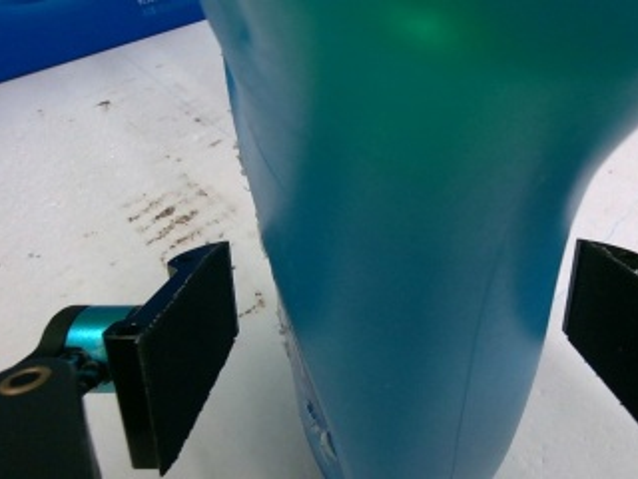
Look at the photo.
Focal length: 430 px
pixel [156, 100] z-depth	308 mm
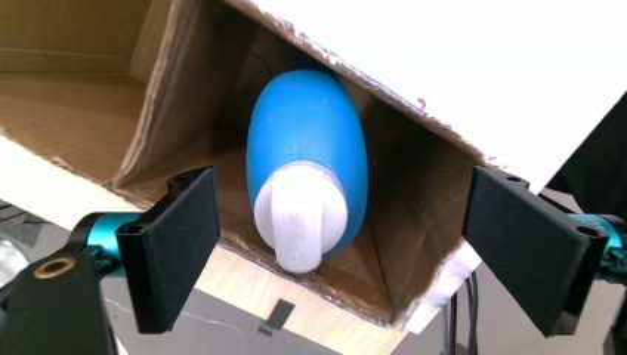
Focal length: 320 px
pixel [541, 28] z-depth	259 mm
